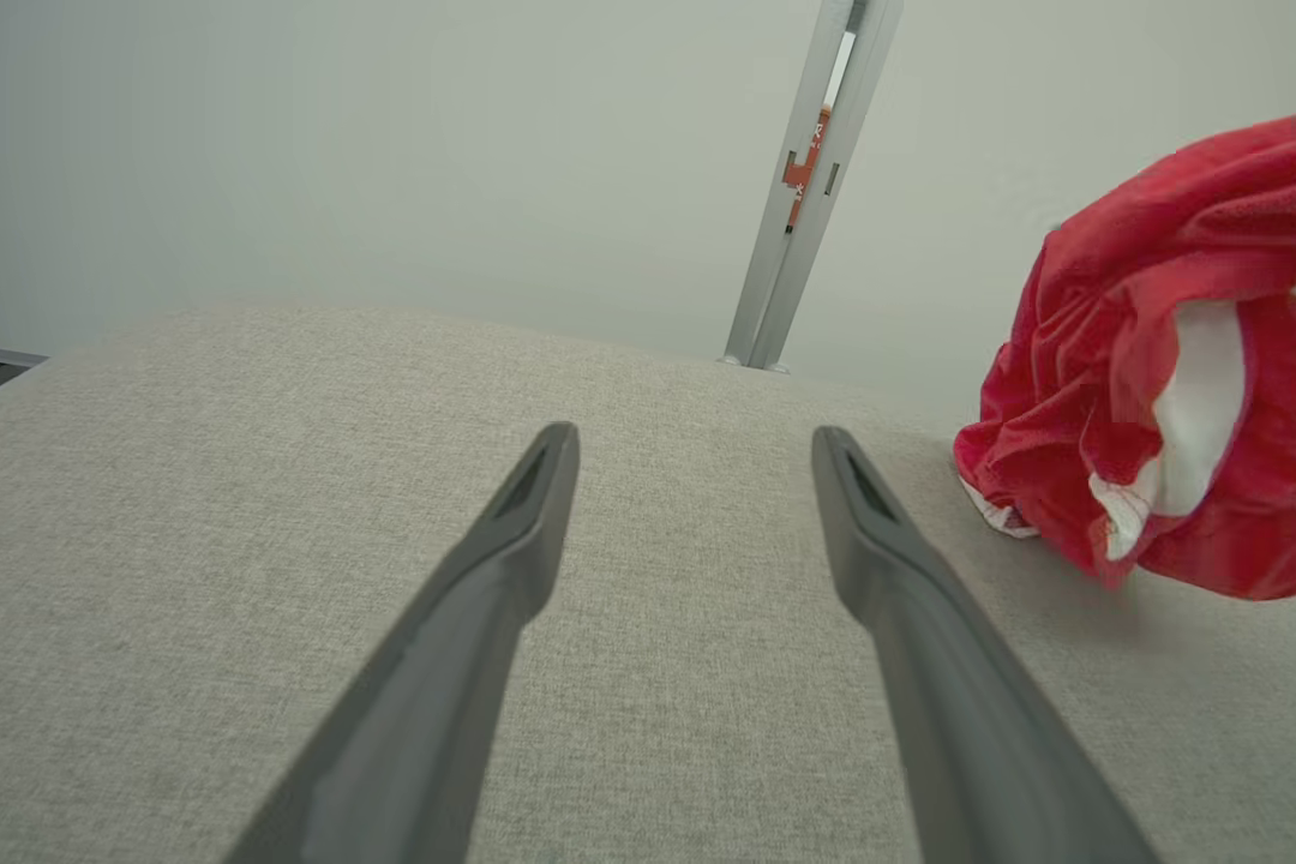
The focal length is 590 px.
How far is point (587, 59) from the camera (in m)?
0.593
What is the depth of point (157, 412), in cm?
27.7
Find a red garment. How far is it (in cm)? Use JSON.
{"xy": [1164, 442], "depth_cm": 19.9}
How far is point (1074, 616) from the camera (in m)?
0.277
